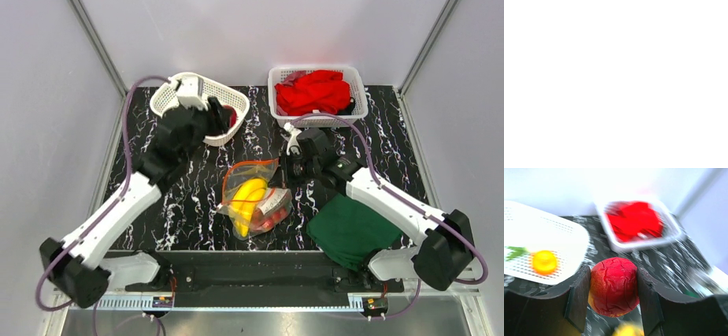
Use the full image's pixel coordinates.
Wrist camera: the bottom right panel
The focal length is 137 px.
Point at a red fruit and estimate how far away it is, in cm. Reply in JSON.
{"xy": [614, 285], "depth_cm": 12.7}
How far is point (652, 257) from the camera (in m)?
0.624
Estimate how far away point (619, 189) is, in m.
0.593
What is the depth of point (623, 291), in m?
0.127
